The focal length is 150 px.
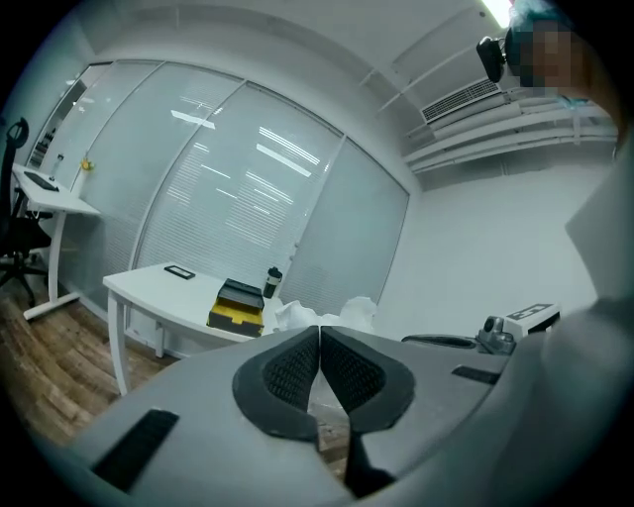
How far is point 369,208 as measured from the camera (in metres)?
1.39

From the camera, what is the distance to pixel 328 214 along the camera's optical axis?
1214 millimetres

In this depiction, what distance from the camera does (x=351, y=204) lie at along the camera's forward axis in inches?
51.25

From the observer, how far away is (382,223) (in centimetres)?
148.0

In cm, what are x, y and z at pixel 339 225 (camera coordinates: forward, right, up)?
(126.0, 18.5, 23.5)

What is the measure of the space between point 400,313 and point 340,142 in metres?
1.77

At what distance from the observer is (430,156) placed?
4.709 ft

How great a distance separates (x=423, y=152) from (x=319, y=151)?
4.300 ft

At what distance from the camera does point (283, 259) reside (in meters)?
1.08

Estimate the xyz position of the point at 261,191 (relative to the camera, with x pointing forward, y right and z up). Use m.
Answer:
(0.979, -0.402, 0.434)

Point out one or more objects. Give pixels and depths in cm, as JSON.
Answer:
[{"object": "box", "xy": [235, 303], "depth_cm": 55.6}]

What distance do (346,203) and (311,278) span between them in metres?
0.72

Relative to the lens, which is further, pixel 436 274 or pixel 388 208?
pixel 388 208

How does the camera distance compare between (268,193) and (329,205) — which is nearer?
(268,193)

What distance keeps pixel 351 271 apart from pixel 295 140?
1.24 metres

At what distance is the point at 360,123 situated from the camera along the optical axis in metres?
1.31

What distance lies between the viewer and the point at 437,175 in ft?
5.46

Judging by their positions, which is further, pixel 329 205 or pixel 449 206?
pixel 449 206
